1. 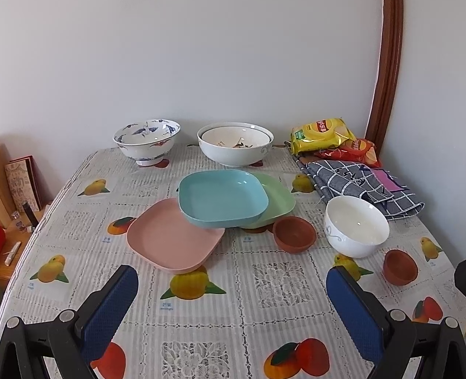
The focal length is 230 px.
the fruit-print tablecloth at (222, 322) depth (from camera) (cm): 24
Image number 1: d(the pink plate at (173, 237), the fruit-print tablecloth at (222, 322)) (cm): 16
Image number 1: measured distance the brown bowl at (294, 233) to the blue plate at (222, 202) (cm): 13
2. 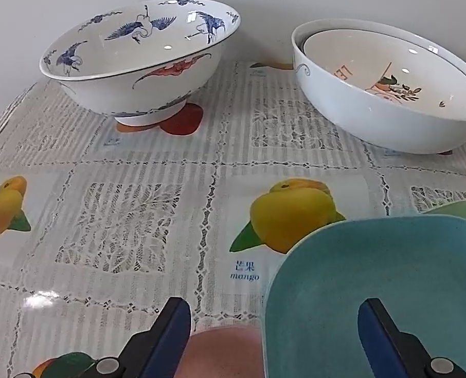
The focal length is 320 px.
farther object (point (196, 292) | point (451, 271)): point (196, 292)
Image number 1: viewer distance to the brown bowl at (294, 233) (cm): 37
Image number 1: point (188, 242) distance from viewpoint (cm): 34
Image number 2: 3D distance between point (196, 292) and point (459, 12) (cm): 44
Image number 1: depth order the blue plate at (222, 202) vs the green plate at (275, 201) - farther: green plate
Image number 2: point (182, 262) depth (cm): 19
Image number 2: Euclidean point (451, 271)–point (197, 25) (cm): 31
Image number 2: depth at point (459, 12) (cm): 28
